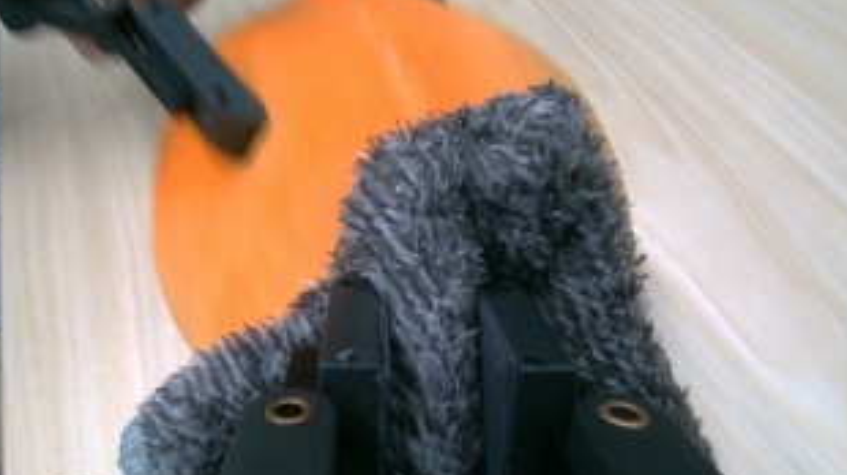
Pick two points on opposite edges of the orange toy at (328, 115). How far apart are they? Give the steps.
Real span ≈ 8.4 cm
Opposite edges: (156, 252), (460, 11)
Span in pixels = √((460 − 156)² + (252 − 11)²) = 388 px
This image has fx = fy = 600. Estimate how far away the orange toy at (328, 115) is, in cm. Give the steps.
Distance from the camera = focal length × real span ÷ span in pixels = 600 × 8.4 ÷ 388 = 13.0 cm
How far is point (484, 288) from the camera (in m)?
0.085
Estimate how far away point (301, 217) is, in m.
0.105
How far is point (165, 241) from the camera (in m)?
0.128
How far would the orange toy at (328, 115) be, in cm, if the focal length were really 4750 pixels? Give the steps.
Distance from the camera = focal length × real span ÷ span in pixels = 4750 × 8.4 ÷ 388 = 102.8 cm
